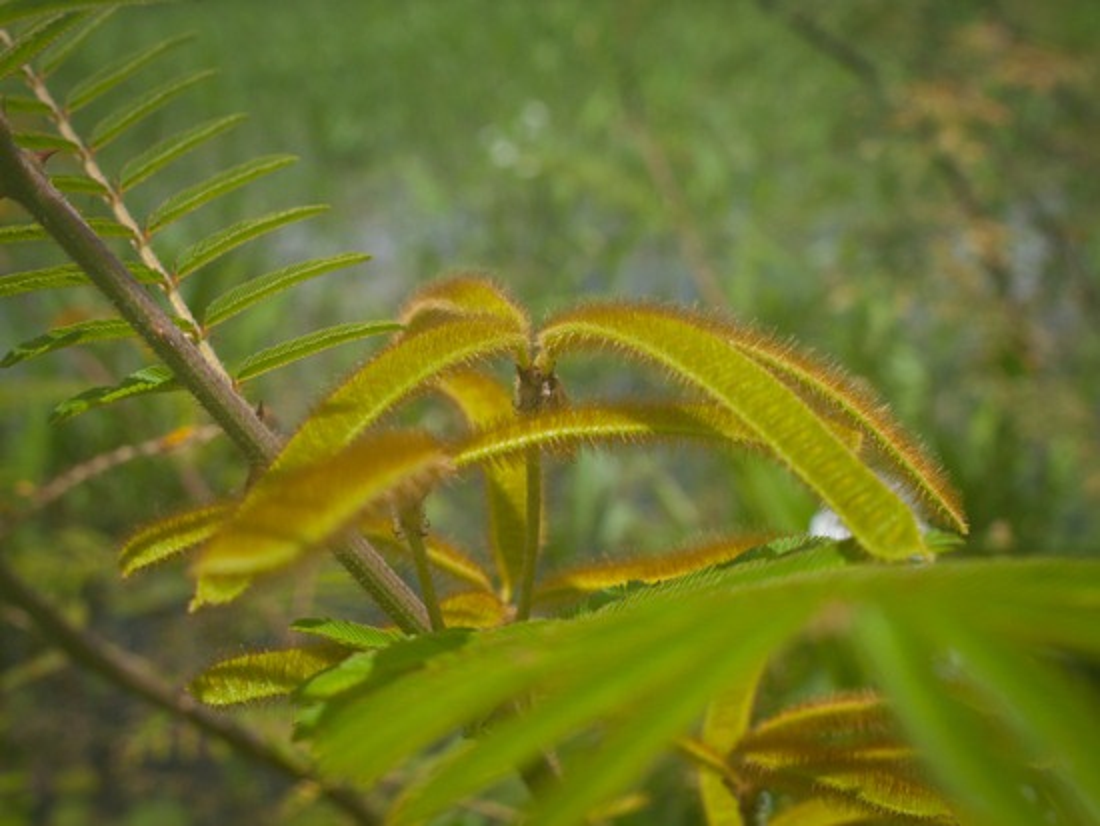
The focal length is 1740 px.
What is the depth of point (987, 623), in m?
0.183
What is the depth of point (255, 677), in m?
0.253
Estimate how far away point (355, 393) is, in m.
0.238
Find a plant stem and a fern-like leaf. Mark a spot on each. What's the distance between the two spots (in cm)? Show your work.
Plant stem: at (531, 535), depth: about 25.9 cm
Fern-like leaf: at (309, 347), depth: about 27.3 cm
Difference across the image: about 4.5 cm
Depth difference = 27.3 - 25.9 = 1.4 cm
Straight-line distance = sqrt(difference across the image^2 + depth difference^2) = sqrt(4.5^2 + 1.4^2) = 4.7 cm
